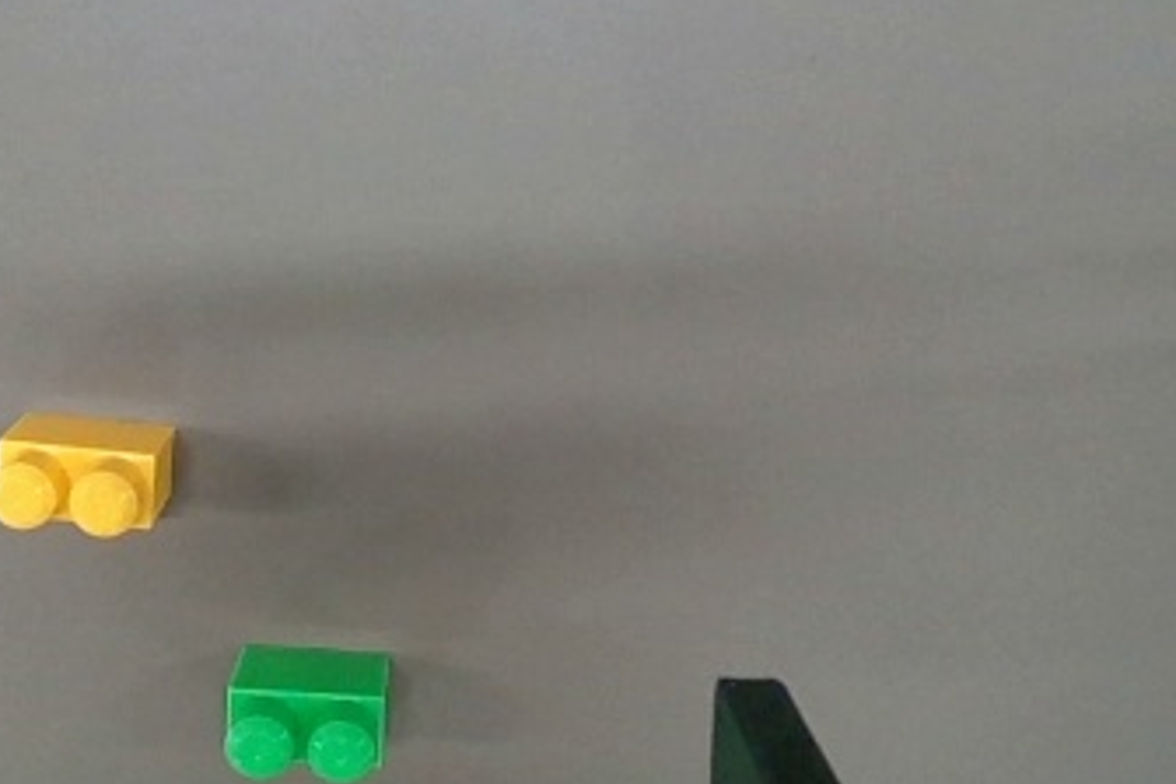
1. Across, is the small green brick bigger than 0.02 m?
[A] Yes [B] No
A
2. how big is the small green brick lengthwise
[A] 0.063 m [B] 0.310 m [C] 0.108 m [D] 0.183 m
A
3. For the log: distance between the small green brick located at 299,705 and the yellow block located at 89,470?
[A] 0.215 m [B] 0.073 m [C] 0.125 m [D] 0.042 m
C
